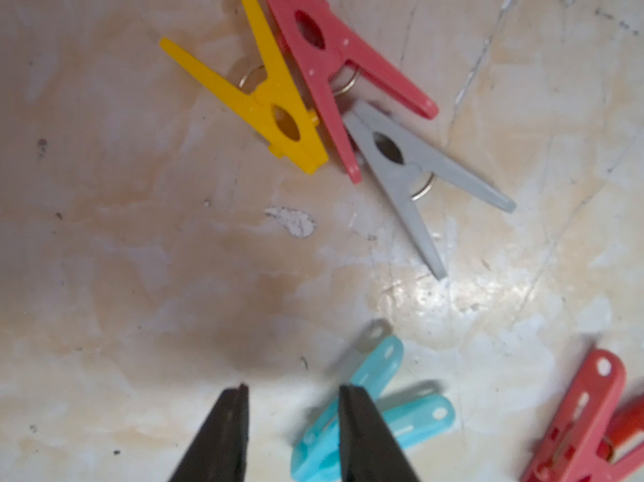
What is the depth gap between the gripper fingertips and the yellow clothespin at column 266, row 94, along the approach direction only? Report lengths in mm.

40 mm from the fingertips.

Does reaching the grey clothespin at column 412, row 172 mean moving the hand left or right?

Right, that's it.

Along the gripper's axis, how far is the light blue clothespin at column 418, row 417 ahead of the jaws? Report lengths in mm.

I'd say 17 mm.

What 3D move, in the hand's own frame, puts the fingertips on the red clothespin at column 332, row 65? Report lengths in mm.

12 mm to the right, 74 mm up and 41 mm forward, relative to the hand.

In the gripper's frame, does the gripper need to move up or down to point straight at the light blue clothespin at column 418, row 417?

For pointing at the light blue clothespin at column 418, row 417, the required vertical shift in the end effector's frame is down.

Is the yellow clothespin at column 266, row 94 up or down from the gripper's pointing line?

In the gripper's own frame, the vertical direction toward the yellow clothespin at column 266, row 94 is up.

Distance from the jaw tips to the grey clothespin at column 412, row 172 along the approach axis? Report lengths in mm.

About 33 mm.

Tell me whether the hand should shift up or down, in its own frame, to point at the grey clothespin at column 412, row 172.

In the tool frame, pointing straight at the grey clothespin at column 412, row 172 requires the gripper to move up.

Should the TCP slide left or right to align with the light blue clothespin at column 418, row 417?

Right, no doubt.

